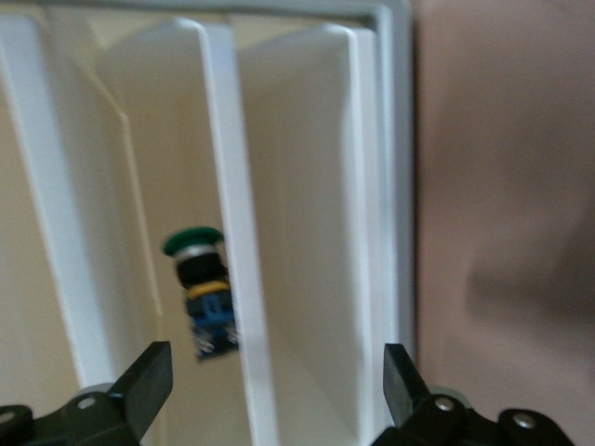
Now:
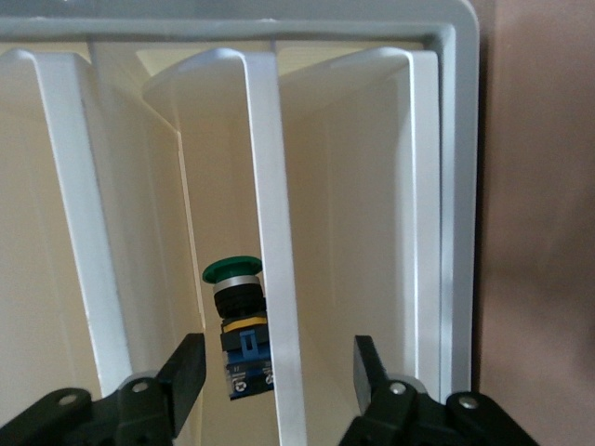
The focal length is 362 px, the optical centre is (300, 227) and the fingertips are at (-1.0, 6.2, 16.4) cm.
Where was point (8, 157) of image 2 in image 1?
out of view
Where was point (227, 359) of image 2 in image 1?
[192, 322]
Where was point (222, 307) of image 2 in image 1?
[185, 276]
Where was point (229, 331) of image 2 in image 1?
[192, 296]
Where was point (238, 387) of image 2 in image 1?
[206, 349]
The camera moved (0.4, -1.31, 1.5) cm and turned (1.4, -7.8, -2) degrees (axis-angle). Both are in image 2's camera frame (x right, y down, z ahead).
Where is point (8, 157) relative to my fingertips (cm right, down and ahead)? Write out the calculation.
In image 1: out of view, so can't triangulate
Depth by eye ≈ 20.2 cm
Right of the camera ≈ -16.5 cm
Down from the camera ≈ -3.9 cm
Offset = (right, down, depth) - fingertips = (-16.5, -3.9, 20.2) - (-1.0, 6.2, 16.4) = (-15.5, -10.1, 3.8) cm
Would closing now pinch that exact spot? no
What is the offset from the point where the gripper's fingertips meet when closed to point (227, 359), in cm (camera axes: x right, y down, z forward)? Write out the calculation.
In image 1: (192, 322)
Lens distortion: small
Without the rotation = (192, 322) rotated by (-1.4, 7.8, 2) degrees = (240, 326)
Parallax in y = 326 - 359 = -33 px
Pixels from centre = 326 - 227 = 99 px
Depth = (focal length · move down - pixels from centre · move ahead) / parallax = (362 · (-1.31) - 99 · 1.5) / (-33) = (-474.22 - 148.5) / (-33) = -622.72 / (-33) = 18.9 cm
Right of the camera = (x - centre x) · depth / focal length = (227 - 300) · 18.9 / 362 = -3.8 cm
Down from the camera = (y - centre y) · depth / focal length = (359 - 227) · 18.9 / 362 = 6.9 cm
Offset = (right, down, depth) - fingertips = (-3.8, 6.9, 18.9) - (-1.0, 6.2, 16.4) = (-2.8, 0.7, 2.5) cm
Would closing now pinch that exact spot? no
